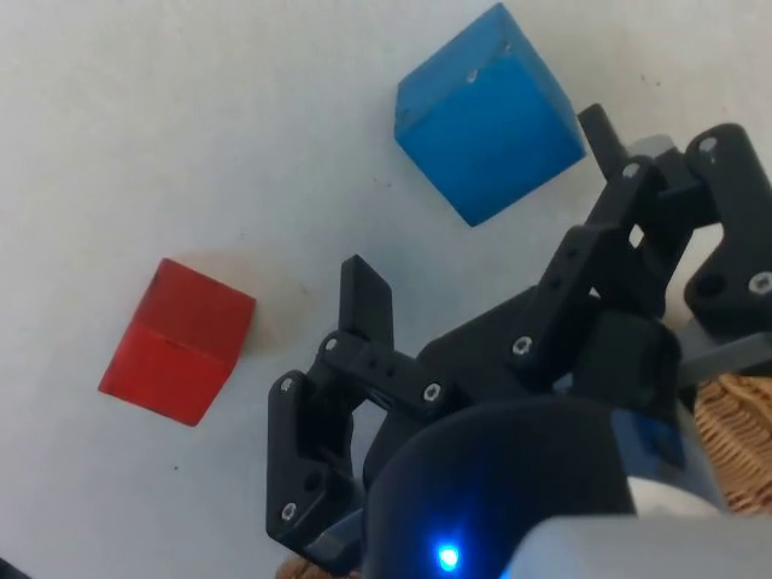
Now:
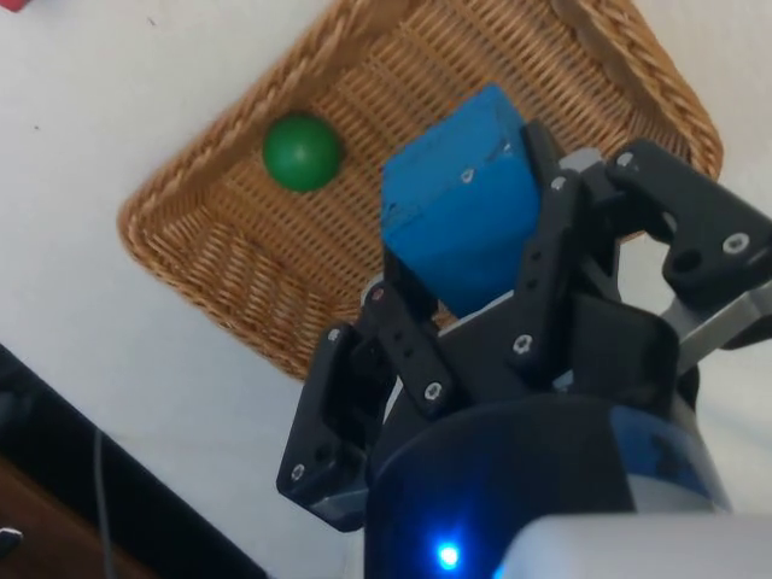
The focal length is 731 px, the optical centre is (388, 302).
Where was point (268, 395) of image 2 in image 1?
out of view
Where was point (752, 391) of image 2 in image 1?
out of view
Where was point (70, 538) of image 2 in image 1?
out of view
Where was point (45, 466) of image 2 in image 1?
out of view
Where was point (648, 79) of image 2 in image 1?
out of view
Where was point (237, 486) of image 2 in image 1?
out of view
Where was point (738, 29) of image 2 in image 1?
out of view
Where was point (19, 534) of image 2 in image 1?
out of view
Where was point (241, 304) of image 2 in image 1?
out of view
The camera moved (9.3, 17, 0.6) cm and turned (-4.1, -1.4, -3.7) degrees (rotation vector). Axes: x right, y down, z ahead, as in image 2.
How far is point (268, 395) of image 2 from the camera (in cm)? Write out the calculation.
Same point in image 1: out of view, so can't triangulate
Depth by eye ~ 61.5 cm
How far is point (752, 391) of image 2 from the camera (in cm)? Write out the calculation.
Same point in image 1: out of view, so can't triangulate
Depth by eye ~ 54.4 cm
